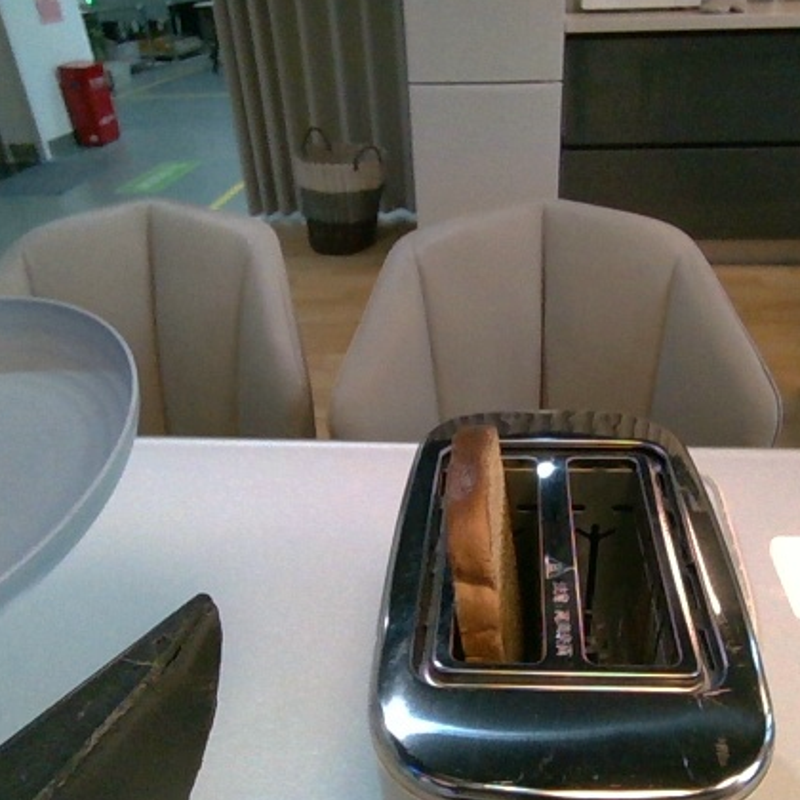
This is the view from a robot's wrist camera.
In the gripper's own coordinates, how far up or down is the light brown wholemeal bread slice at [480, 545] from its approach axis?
Go 11.8 centimetres down.
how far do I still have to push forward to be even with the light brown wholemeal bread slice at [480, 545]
I'd say 17.5 centimetres.
